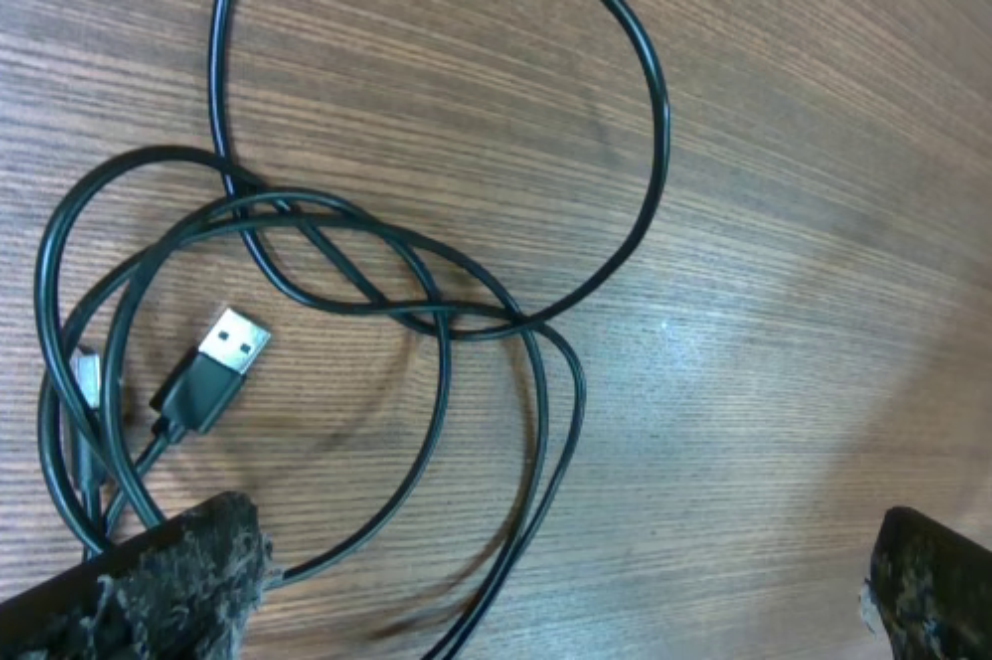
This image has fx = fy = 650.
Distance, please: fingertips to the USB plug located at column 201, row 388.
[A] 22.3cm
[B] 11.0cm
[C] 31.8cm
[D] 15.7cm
[B] 11.0cm
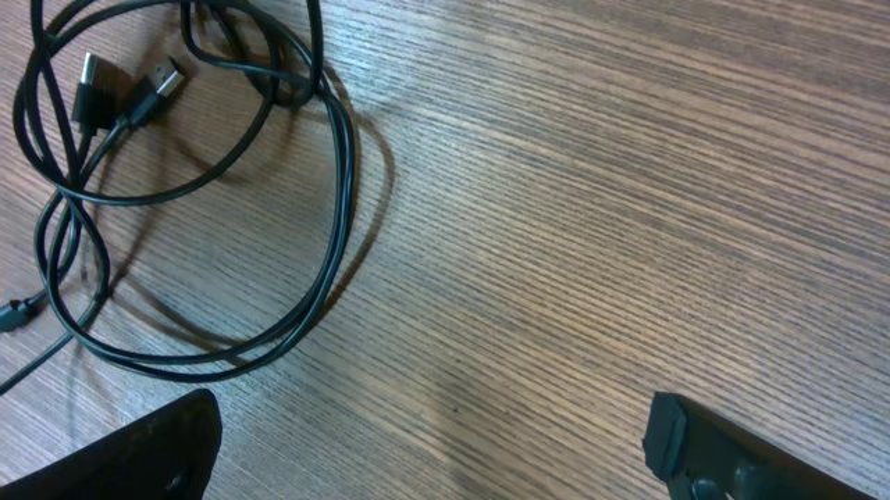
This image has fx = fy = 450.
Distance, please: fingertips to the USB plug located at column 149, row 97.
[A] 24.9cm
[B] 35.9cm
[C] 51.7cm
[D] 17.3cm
[D] 17.3cm
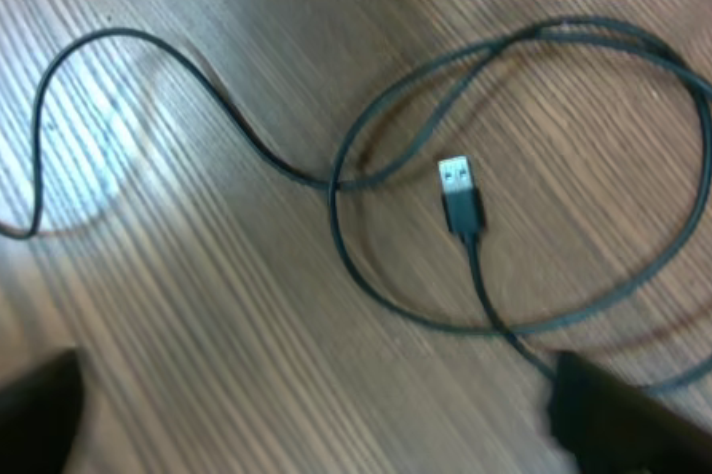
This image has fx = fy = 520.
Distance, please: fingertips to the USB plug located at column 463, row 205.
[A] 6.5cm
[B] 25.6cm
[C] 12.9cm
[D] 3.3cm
[C] 12.9cm
